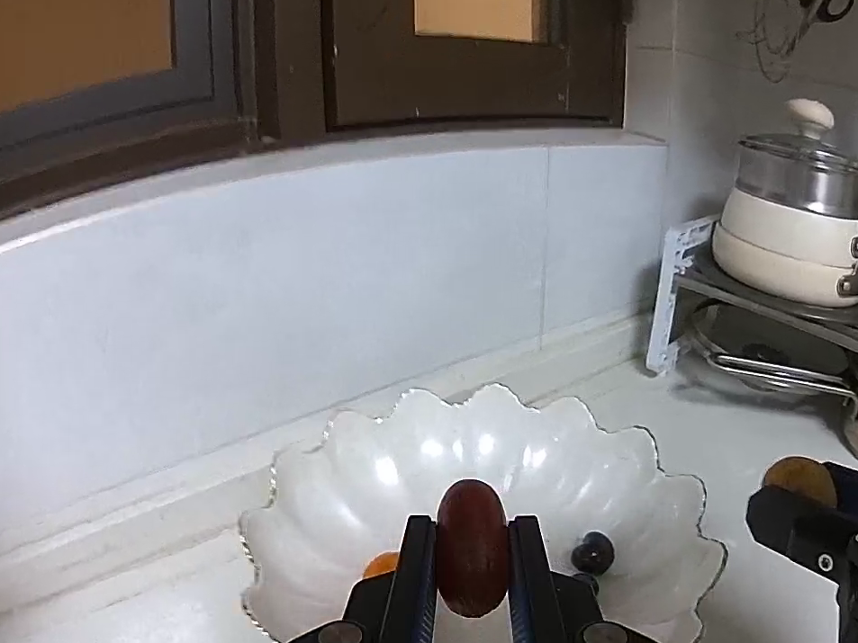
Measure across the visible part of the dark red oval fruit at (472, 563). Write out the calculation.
Real size ≈ 3.1 cm
Edges: (472, 479), (472, 617)
Apparent size = 617 - 479 = 138 px
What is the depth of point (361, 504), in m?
0.389
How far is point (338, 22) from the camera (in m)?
0.350
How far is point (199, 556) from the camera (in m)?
0.366
